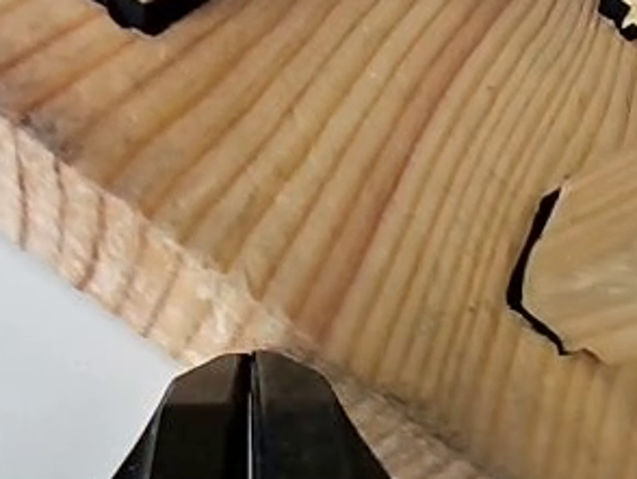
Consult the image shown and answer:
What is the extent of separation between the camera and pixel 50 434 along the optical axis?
3.73 inches

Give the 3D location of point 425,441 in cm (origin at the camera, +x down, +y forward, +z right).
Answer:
(3.1, 10.0, 1.6)

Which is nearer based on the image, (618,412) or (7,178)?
(7,178)

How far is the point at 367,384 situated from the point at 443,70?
8.9 centimetres

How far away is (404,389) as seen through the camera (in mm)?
101

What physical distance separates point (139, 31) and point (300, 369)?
0.069 meters

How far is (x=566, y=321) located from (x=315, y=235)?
0.165ft

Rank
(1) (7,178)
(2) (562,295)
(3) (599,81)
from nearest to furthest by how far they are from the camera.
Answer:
1. (1) (7,178)
2. (2) (562,295)
3. (3) (599,81)

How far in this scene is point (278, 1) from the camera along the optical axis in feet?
0.475

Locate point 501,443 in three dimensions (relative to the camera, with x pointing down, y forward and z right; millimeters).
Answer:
(33, 108, 30)

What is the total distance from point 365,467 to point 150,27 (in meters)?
0.087

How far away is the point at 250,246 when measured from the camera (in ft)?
0.345

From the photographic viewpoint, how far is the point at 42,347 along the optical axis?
0.102 metres

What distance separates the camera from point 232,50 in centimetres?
12.9

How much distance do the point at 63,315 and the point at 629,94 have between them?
173 millimetres

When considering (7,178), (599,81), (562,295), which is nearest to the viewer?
(7,178)

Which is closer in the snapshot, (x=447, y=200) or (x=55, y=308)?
(x=55, y=308)

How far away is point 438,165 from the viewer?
0.141m

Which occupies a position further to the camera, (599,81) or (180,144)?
(599,81)

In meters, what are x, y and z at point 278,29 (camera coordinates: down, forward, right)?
(-0.042, 0.140, -0.009)

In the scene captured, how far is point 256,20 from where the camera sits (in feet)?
0.451

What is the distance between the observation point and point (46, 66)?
0.105 meters
